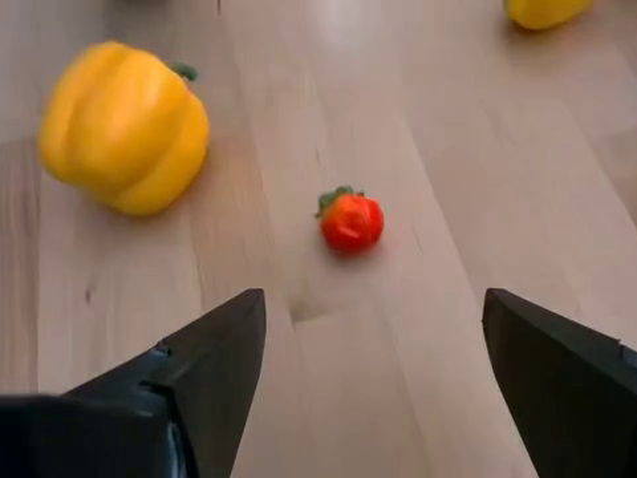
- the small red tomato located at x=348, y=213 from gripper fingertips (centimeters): 11
